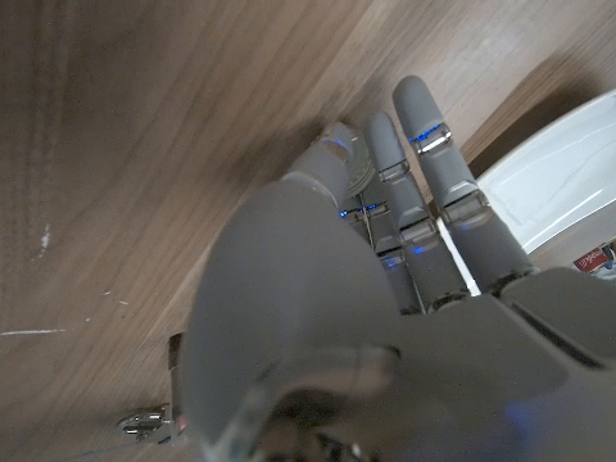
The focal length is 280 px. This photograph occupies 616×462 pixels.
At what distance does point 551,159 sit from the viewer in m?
0.215

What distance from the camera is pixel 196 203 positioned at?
0.158m

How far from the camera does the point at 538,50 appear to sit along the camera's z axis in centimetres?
15.6

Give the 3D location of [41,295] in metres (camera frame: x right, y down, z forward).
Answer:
(-0.152, 0.035, 0.170)

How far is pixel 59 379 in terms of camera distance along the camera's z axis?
0.778 ft

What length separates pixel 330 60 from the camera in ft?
0.417

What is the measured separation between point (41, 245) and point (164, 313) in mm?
92

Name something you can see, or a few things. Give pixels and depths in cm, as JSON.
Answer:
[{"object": "plate", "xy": [565, 167], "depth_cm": 22.7}]

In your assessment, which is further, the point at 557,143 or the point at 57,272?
the point at 557,143

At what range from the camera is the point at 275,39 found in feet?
0.379

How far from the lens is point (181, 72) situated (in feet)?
0.374

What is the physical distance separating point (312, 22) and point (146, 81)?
0.067 metres

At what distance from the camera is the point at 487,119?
0.593 ft

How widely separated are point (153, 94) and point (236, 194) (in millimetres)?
58

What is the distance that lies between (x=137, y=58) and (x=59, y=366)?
0.233 meters

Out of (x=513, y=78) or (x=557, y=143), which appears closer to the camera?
(x=513, y=78)

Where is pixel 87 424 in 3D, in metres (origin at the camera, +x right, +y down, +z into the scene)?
(-0.241, 0.196, 0.317)

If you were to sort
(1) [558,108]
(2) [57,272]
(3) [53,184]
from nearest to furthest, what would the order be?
(3) [53,184]
(2) [57,272]
(1) [558,108]
